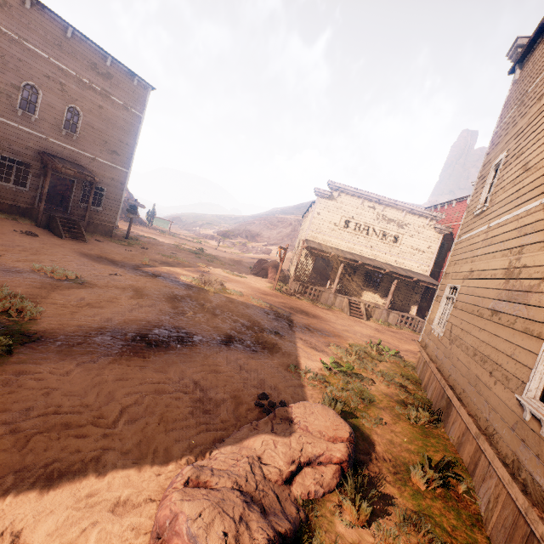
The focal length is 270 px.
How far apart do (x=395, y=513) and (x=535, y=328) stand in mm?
3198

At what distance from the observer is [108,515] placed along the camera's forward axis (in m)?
2.55

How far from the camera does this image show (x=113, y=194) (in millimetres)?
19297

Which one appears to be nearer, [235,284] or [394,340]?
[394,340]

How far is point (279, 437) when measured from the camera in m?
3.97

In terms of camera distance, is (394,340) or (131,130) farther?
(131,130)

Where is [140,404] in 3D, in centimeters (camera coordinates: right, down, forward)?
(-200, 201, 414)

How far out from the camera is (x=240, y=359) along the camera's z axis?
6617mm

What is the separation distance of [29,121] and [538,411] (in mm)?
22190

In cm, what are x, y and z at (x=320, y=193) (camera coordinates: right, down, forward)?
(365, -598, 2069)

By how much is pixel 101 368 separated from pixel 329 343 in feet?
24.5

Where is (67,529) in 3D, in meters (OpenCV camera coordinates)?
(-1.77, 2.23, 2.36)

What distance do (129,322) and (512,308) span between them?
8057 mm

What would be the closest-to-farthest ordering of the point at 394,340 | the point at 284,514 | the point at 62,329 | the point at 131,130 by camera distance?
the point at 284,514
the point at 62,329
the point at 394,340
the point at 131,130

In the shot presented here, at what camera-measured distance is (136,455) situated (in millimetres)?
3266

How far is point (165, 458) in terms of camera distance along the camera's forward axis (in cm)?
334

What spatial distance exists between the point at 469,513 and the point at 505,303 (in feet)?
11.2

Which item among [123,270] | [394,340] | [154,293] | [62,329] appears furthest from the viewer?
[394,340]

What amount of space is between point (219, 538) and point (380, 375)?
23.1 ft

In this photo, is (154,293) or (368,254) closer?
(154,293)

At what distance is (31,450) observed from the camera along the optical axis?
2.93m

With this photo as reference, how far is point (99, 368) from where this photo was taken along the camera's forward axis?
469 centimetres

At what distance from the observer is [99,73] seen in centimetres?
1659
